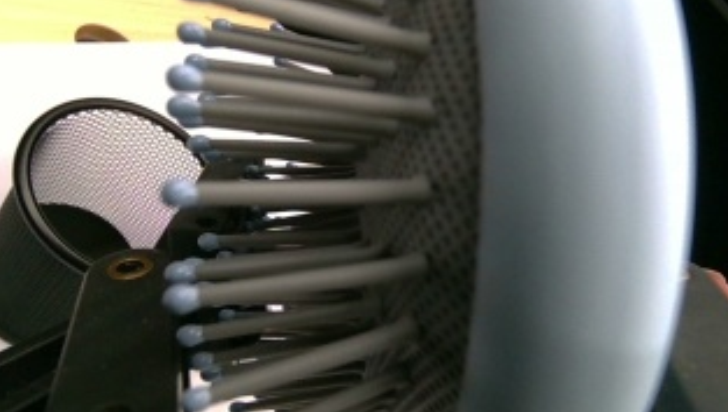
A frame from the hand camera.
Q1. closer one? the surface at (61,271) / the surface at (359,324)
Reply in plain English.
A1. The surface at (359,324), it seems.

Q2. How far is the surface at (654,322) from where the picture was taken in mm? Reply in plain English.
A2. 51 mm from the camera.

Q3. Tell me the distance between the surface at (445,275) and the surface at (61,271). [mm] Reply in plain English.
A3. It comes to 172 mm.

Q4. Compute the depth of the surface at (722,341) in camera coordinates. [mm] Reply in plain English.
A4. I'd estimate 65 mm.

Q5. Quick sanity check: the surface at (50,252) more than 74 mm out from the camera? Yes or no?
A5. yes

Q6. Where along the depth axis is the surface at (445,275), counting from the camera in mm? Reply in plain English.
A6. Maybe 66 mm.

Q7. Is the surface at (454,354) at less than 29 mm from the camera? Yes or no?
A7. no

